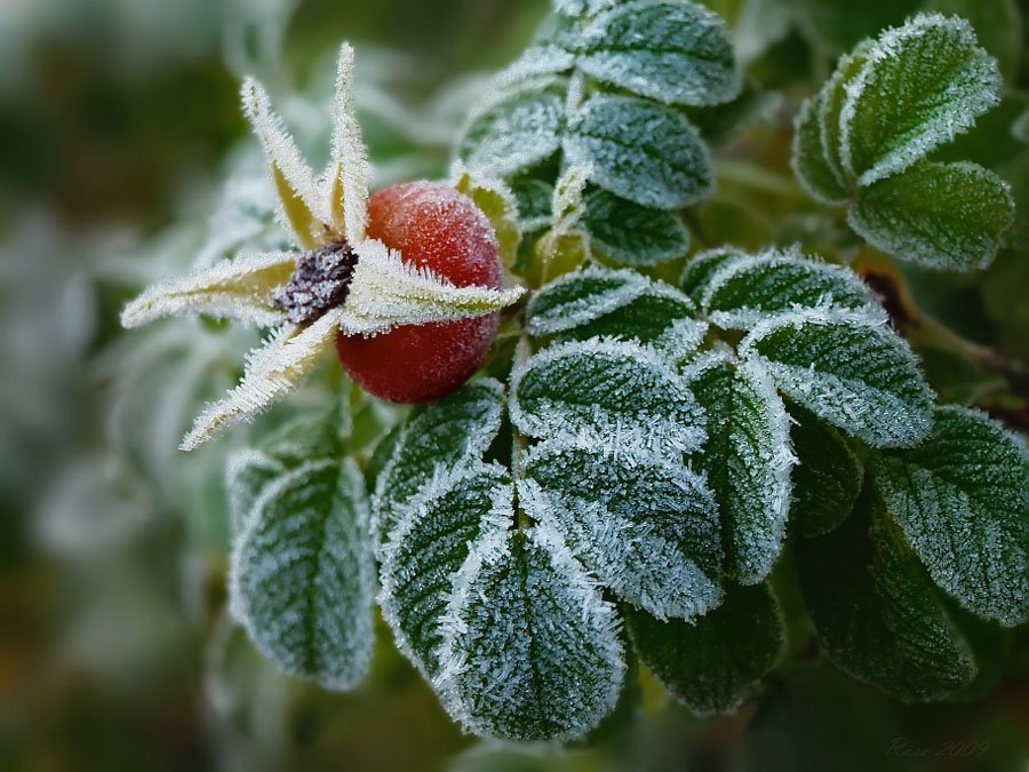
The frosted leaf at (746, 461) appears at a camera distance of 15 centimeters.
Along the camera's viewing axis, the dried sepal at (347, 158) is 16 centimeters out.
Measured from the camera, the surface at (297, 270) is 16 centimeters away.
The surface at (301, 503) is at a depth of 18 centimeters.
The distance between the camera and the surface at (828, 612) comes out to 17 centimeters.
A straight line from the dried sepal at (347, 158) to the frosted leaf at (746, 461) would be 5 centimeters long.
